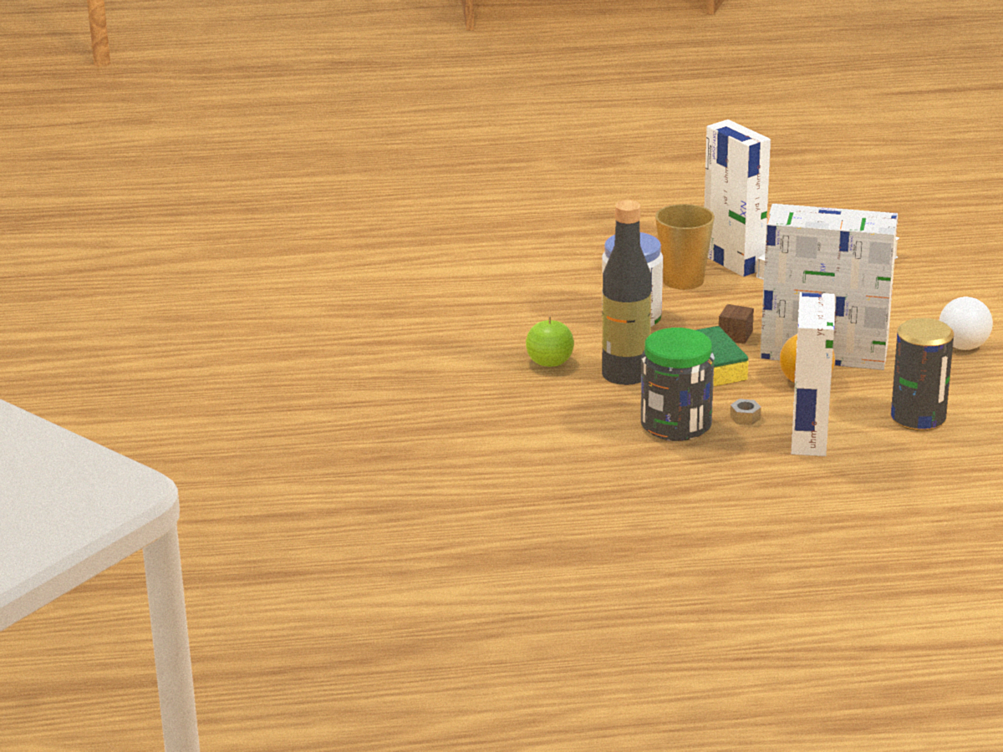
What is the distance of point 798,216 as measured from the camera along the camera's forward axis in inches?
108.52

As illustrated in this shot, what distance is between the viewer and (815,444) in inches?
102.86

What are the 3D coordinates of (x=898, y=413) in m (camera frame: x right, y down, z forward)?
(0.473, 0.044, 2.669)

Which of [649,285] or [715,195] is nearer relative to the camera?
[649,285]

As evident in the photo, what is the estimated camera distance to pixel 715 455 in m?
2.624

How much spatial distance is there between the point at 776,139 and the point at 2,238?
117.8 cm

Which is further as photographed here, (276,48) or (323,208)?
(276,48)

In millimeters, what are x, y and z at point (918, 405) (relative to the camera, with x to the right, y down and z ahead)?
(494, 35, 2647)

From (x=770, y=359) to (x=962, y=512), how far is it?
1.331 feet

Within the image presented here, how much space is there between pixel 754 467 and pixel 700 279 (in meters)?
0.472

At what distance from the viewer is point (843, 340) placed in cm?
279.2

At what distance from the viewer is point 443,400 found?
108.27 inches

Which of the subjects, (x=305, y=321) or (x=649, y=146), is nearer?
(x=305, y=321)

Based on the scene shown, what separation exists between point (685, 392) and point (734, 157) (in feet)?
1.582

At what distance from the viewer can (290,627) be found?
2.333 m

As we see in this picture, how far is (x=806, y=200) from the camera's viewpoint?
3.250 meters

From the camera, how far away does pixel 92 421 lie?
107.03 inches
